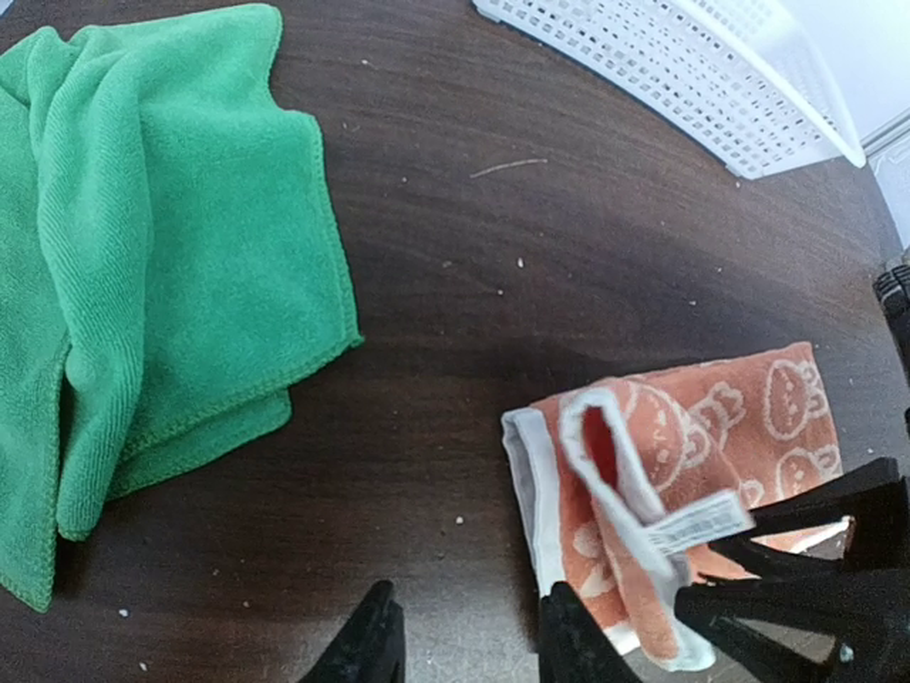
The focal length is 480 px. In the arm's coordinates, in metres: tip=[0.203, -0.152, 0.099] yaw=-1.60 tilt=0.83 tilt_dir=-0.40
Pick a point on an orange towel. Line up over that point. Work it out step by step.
Orange towel: pixel (668, 456)
Going straight down, the gripper lands at: (385, 563)
Error right in the picture: about 0.107 m
Error up in the picture: about 0.042 m
Picture right, in the arm's axes = (cos(yaw), sin(yaw)) = (cos(-1.60), sin(-1.60)) = (-0.029, -1.000)
Picture up, in the arm's axes = (-sin(yaw), cos(yaw)) = (1.000, -0.029)
Move = error right * picture right + error up * picture up = 0.107 * (-0.029, -1.000) + 0.042 * (1.000, -0.029) = (0.039, -0.108) m
New position = tip + move = (0.203, -0.152) + (0.039, -0.108) = (0.242, -0.260) m
Distance to move = sqrt(0.039^2 + (-0.108)^2) = 0.115 m
Lined up already (within 0.02 m)? 0.115 >= 0.02, so no
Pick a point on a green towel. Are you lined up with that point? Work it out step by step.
Green towel: pixel (155, 258)
Going straight down, the gripper lands at: (385, 563)
Error right in the picture: about -0.107 m
Error up in the picture: about 0.111 m
Picture right, in the arm's axes = (cos(yaw), sin(yaw)) = (cos(-1.60), sin(-1.60)) = (-0.029, -1.000)
Picture up, in the arm's axes = (-sin(yaw), cos(yaw)) = (1.000, -0.029)
Move = error right * picture right + error up * picture up = -0.107 * (-0.029, -1.000) + 0.111 * (1.000, -0.029) = (0.114, 0.104) m
New position = tip + move = (0.203, -0.152) + (0.114, 0.104) = (0.317, -0.048) m
Distance to move = sqrt(0.114^2 + 0.104^2) = 0.154 m
Lined up (within 0.02 m)? 0.154 >= 0.02, so no
